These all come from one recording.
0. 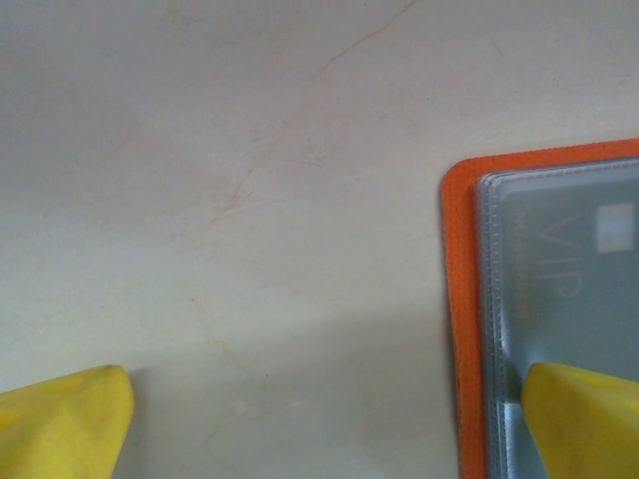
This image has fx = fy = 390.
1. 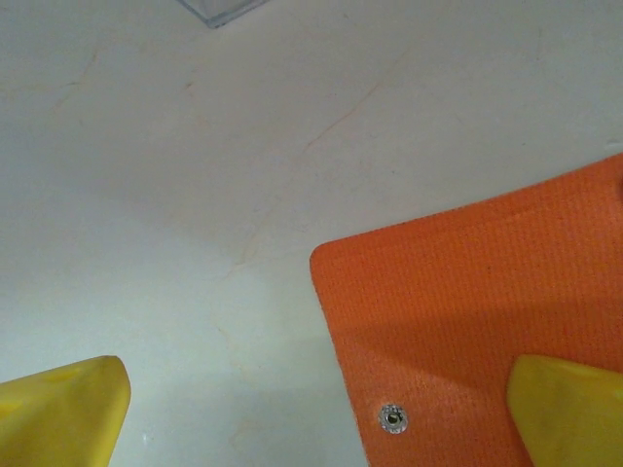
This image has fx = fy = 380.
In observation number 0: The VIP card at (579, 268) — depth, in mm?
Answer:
90
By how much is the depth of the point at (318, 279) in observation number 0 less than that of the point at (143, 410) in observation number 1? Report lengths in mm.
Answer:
48
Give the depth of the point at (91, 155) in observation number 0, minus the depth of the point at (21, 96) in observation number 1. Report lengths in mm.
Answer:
-56
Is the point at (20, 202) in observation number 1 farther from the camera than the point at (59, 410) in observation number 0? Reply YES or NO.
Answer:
YES.
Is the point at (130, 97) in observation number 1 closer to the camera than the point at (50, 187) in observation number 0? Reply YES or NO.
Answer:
NO.
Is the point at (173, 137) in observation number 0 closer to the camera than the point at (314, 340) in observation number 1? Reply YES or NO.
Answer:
YES.
